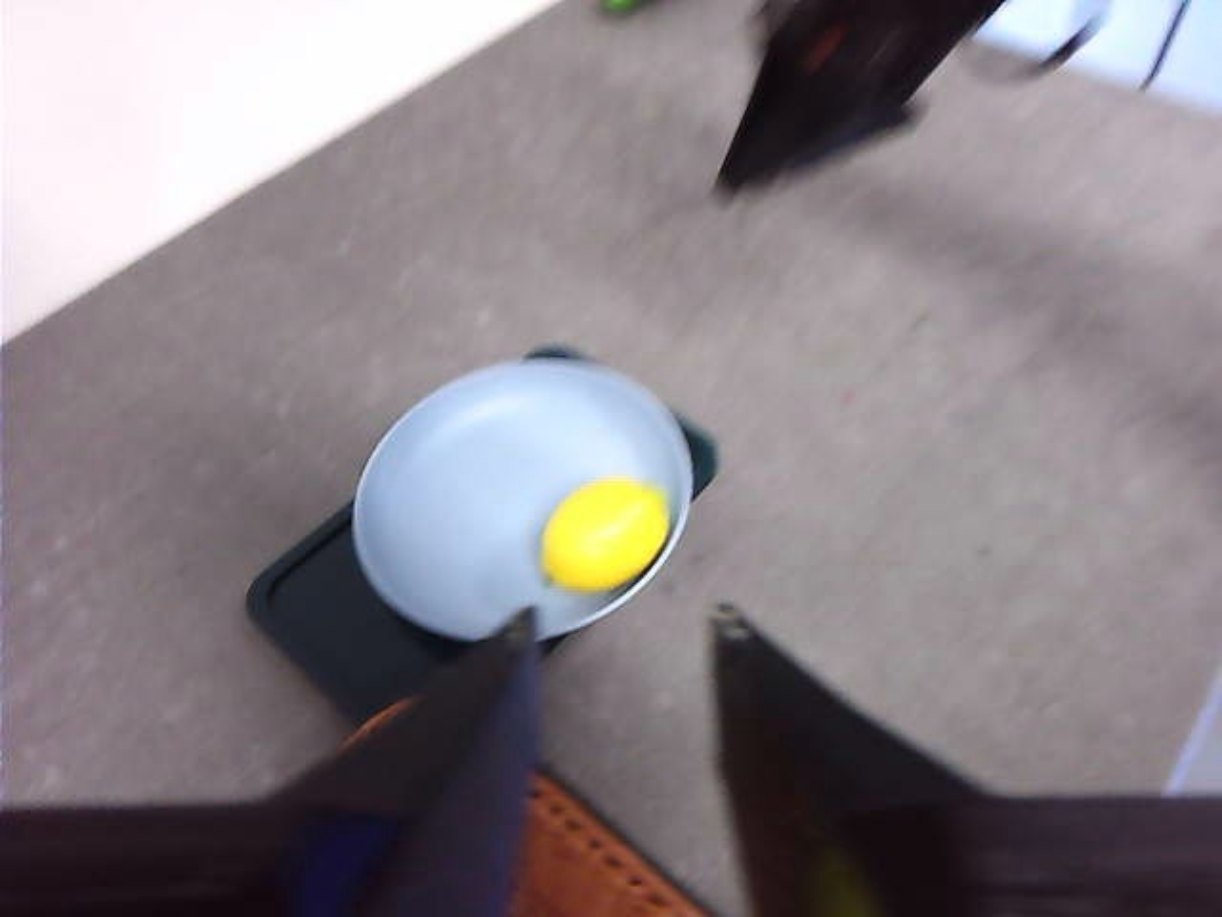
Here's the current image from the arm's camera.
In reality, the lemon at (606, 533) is 7.0 centimetres wide.
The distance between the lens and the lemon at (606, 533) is 47.5 centimetres.
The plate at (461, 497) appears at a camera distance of 55.8 centimetres.
